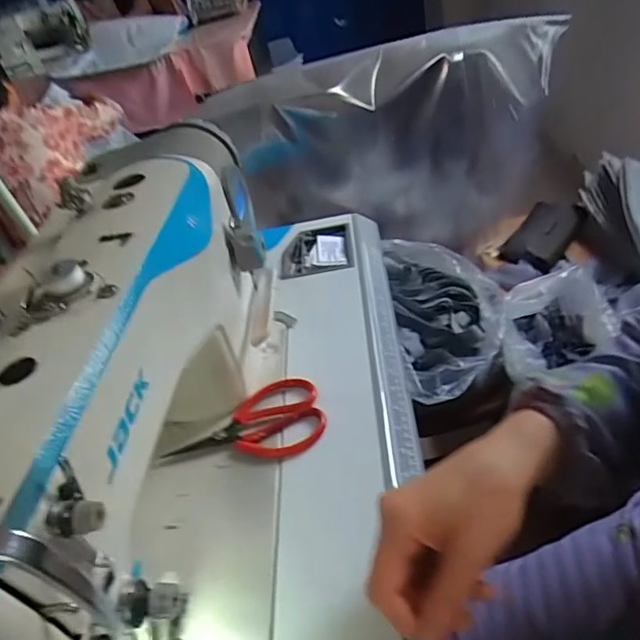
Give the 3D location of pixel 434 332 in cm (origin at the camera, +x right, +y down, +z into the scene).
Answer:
(18.0, 1.9, 83.0)

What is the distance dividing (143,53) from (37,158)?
3.488ft

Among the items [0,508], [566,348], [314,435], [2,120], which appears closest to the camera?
[0,508]

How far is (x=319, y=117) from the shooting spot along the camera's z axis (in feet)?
3.238

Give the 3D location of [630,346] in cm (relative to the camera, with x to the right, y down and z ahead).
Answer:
(23.8, 2.1, 40.5)

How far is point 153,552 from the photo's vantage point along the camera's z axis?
0.440m

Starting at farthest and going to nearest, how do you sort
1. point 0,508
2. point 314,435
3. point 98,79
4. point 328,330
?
point 98,79
point 328,330
point 314,435
point 0,508

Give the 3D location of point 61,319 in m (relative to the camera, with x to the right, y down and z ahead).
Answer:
(-0.154, 0.000, 0.316)

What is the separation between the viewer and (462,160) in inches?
46.81

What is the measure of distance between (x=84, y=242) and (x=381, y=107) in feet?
2.282

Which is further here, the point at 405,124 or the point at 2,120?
the point at 2,120

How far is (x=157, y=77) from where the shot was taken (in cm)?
208.2

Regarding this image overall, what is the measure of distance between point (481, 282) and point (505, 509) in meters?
0.603

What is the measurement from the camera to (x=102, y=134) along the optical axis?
6.483 feet

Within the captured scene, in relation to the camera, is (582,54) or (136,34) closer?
(582,54)

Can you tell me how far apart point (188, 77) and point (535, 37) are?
1664 mm

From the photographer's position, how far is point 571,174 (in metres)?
1.399

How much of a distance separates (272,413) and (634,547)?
14.37 inches

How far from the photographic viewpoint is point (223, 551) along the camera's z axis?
435mm

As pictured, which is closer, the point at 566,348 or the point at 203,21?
the point at 566,348

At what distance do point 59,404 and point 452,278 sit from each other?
732 mm

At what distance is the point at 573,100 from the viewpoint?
50.18 inches

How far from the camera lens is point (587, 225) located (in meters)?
1.202
